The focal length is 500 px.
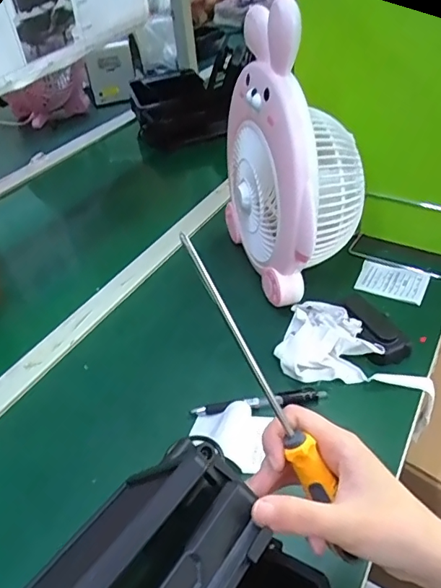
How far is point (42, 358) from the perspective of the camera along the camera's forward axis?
60.2cm

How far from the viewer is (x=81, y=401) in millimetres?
567

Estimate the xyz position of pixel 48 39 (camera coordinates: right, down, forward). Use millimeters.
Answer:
(-186, -276, 542)

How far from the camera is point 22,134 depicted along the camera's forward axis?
127.0 cm

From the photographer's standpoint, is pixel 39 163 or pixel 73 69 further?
pixel 73 69

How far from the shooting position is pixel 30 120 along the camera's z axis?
1.251 meters

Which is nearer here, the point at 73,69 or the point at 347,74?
the point at 347,74

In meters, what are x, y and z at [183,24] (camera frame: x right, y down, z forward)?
(-0.101, -0.742, 1.374)

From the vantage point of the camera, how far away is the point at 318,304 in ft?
1.978

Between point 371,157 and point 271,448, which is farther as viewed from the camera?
point 371,157

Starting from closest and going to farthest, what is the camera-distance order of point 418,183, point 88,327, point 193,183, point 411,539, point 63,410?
1. point 411,539
2. point 63,410
3. point 88,327
4. point 418,183
5. point 193,183

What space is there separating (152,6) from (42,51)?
1.652 meters

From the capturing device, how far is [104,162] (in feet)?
5.030

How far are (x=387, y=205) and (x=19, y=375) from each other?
20.87 inches

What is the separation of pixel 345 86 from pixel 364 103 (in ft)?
0.223

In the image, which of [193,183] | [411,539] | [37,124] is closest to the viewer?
[411,539]

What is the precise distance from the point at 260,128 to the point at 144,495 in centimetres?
43.8

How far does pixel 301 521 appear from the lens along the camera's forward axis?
272mm

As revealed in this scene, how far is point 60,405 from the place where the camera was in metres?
0.553

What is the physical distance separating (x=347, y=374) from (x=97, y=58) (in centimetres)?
110.7

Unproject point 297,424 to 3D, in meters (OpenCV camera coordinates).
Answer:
(0.049, 0.084, 0.320)

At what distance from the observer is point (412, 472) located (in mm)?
661

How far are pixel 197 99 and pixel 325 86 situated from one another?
436 mm
